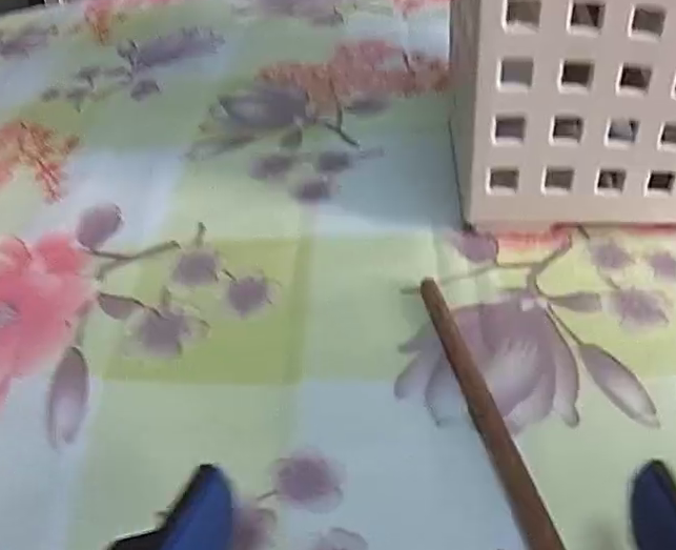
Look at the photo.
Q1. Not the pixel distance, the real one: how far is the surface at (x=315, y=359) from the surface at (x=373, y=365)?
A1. 1.6 cm

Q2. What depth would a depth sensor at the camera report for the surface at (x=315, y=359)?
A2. 17.6 cm

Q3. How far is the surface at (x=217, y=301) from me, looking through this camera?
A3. 19.5 cm

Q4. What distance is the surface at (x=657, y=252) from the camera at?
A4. 19.5 cm

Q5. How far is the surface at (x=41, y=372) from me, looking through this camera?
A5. 18.1 cm

